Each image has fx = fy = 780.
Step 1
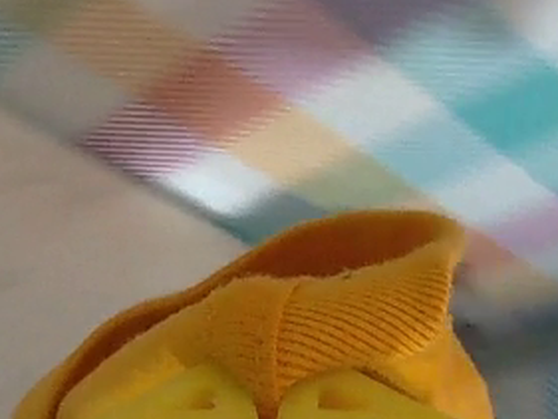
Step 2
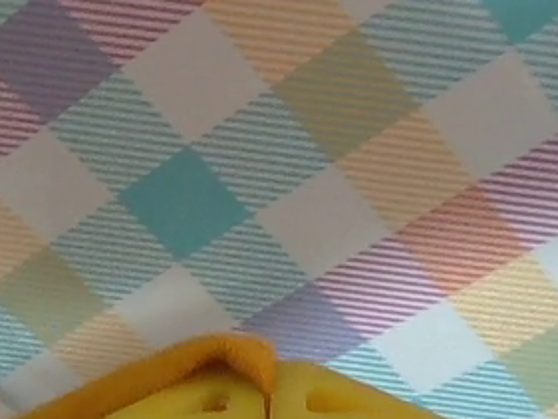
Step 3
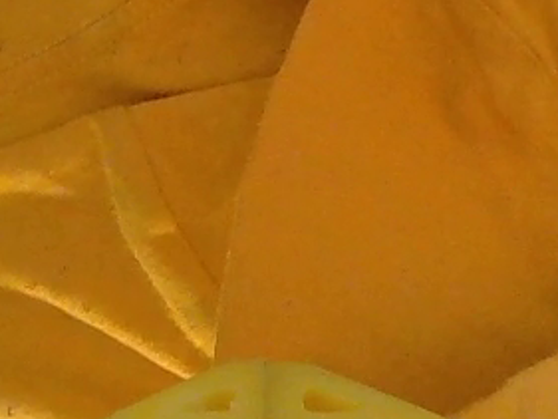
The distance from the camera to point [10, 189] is 7.5 inches.
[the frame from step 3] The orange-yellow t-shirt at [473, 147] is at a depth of 7.7 inches.
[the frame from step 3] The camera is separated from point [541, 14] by 7.5 inches.
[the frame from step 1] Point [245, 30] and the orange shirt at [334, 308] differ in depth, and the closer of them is the orange shirt at [334, 308].
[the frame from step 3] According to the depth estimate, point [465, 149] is 7.7 inches from the camera.
